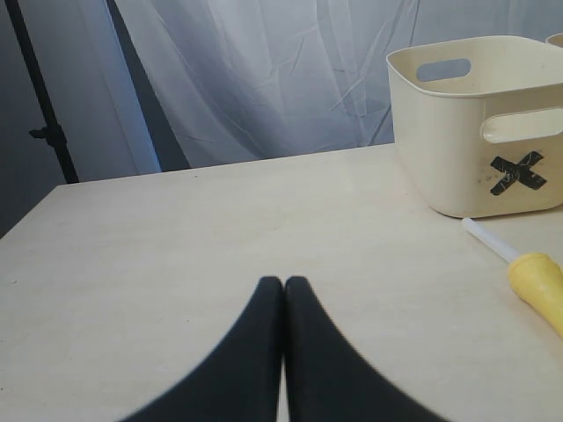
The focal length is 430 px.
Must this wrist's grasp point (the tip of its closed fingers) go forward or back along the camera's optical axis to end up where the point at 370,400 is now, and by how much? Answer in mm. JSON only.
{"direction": "back", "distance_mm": 56}

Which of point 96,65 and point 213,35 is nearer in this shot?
point 213,35

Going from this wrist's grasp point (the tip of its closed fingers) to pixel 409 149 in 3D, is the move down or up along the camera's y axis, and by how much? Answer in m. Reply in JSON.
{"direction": "up", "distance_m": 0.082}

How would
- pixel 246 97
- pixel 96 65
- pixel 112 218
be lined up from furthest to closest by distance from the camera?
1. pixel 96 65
2. pixel 246 97
3. pixel 112 218

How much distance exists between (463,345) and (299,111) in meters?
0.590

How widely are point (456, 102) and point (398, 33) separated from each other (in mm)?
392

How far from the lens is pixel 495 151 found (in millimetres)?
421

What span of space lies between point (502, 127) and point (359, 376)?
64.5 centimetres

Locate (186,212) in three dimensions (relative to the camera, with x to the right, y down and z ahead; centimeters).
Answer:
(-12.6, 2.8, 58.1)

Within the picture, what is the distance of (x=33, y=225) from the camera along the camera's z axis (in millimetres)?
614

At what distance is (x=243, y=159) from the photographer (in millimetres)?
937

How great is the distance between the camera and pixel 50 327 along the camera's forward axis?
418mm

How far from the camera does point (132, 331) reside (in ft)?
1.303

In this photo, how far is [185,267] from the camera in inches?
18.50

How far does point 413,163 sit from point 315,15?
0.370 metres

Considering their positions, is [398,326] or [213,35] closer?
[398,326]

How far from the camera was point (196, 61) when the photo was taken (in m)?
0.839

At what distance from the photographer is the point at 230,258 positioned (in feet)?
1.549

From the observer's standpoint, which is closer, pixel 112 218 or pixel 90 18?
pixel 112 218

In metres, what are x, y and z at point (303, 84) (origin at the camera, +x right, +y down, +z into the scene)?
(0.042, -0.200, 0.813)

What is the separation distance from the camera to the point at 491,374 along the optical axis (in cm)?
30.6

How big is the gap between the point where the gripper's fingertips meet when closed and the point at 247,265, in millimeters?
342

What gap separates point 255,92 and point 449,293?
577mm

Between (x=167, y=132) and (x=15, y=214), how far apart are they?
1.425 feet

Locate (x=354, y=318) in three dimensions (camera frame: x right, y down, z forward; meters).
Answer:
(0.063, 0.108, 0.369)

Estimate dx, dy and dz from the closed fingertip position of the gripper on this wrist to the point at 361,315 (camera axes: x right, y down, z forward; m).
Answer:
(0.067, 0.074, 0.253)

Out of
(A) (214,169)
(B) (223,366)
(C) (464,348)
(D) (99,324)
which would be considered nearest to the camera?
(B) (223,366)
